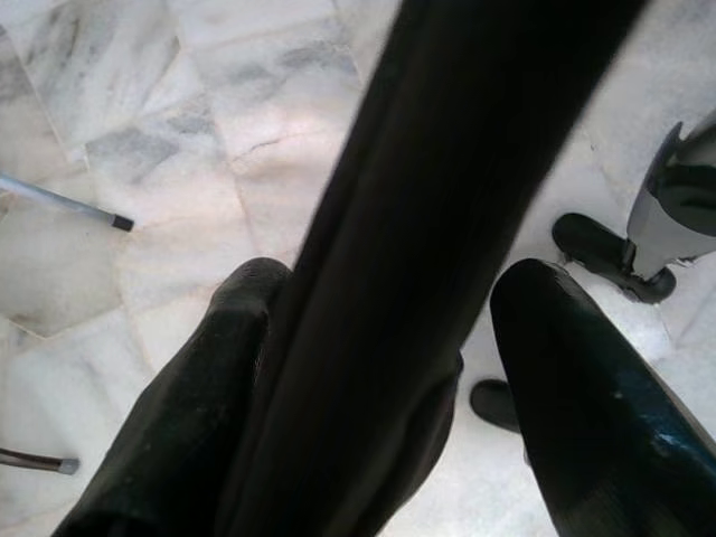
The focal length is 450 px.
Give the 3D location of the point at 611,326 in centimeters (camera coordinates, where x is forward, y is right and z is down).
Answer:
(8.0, 4.4, 1.0)

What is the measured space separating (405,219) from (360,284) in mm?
14

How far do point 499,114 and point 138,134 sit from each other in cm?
92.9

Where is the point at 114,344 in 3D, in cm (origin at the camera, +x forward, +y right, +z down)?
(79.3, -45.0, 13.2)

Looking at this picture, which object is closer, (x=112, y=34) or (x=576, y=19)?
(x=576, y=19)

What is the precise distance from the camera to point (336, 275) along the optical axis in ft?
0.27

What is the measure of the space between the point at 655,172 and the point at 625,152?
15.27 inches

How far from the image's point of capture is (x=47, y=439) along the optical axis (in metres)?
0.79

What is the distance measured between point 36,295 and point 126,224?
22.2cm

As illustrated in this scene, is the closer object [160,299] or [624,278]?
[624,278]

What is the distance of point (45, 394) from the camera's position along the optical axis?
79.7cm

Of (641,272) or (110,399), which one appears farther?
(110,399)

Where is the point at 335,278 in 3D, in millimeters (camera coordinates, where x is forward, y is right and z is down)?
(83, -5, 1)

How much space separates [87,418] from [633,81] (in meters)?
1.10

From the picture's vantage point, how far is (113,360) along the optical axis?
2.589 ft

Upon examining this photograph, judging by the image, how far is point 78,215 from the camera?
0.83m

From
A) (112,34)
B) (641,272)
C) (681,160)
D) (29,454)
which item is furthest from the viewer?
(112,34)

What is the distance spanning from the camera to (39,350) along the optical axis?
0.81 meters

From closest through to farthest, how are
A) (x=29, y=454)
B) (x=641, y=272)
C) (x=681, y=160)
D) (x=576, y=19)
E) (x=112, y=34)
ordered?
(x=576, y=19), (x=681, y=160), (x=641, y=272), (x=29, y=454), (x=112, y=34)

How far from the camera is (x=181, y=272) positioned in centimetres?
79.6

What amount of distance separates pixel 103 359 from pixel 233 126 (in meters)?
0.48

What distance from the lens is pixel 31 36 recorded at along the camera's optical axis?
90.7 cm

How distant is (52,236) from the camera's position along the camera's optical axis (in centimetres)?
83.4
